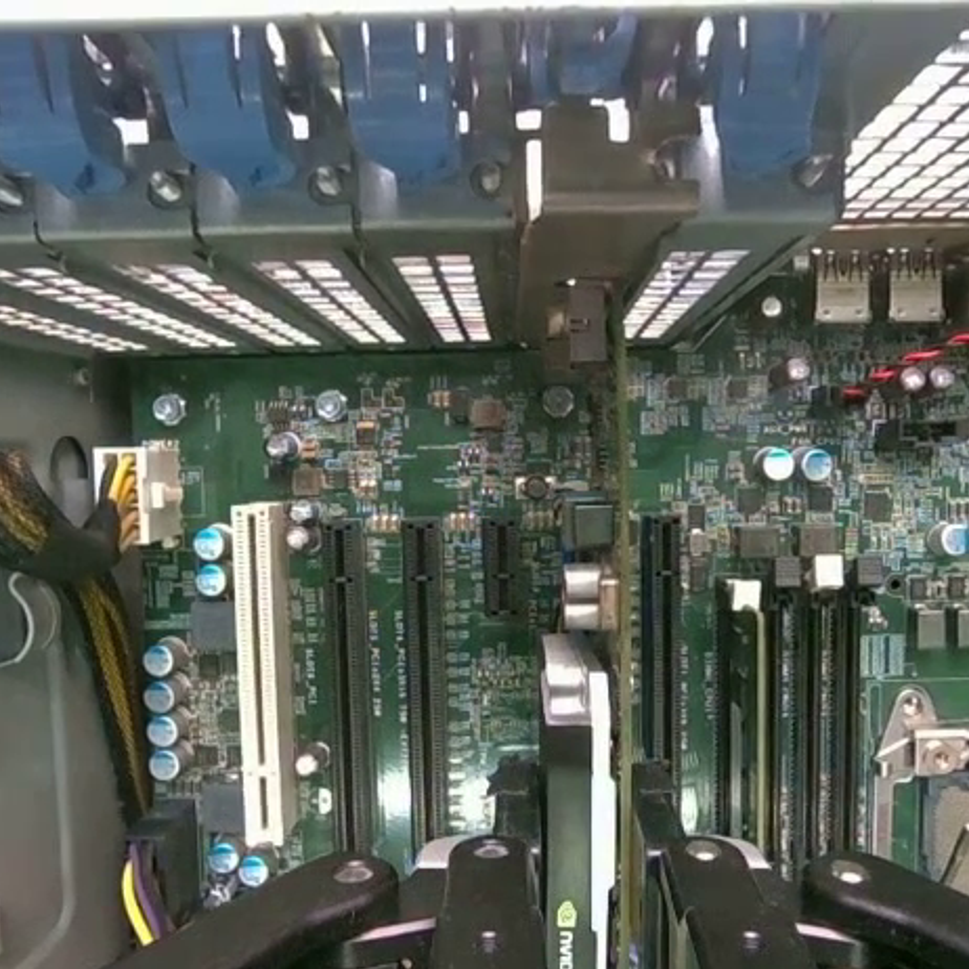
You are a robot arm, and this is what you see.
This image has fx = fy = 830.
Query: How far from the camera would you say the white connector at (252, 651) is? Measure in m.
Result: 0.204 meters
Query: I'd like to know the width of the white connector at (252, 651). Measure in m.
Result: 0.014 meters
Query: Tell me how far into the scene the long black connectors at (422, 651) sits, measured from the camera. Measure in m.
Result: 0.216 meters
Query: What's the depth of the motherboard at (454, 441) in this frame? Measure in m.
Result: 0.215 meters
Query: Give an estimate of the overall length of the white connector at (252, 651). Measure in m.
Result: 0.087 meters
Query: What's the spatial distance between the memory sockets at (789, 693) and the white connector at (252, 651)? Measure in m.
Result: 0.138 meters
